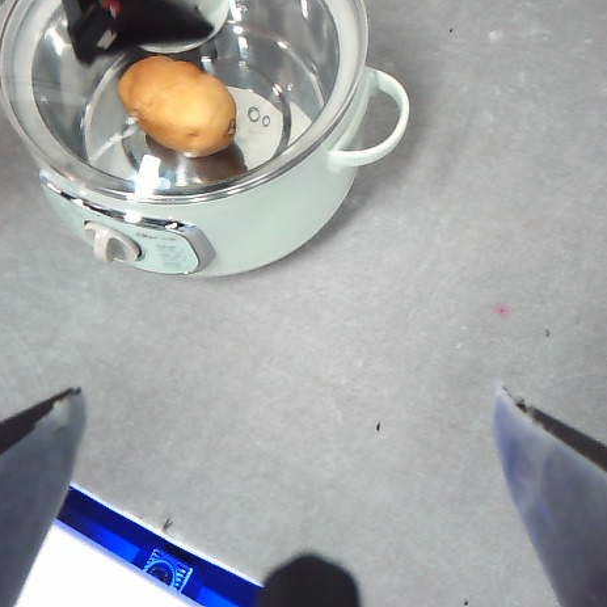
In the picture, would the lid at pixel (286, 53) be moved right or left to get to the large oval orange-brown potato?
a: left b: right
a
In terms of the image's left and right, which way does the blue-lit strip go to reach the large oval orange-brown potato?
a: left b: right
b
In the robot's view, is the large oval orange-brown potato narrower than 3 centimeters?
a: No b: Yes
a
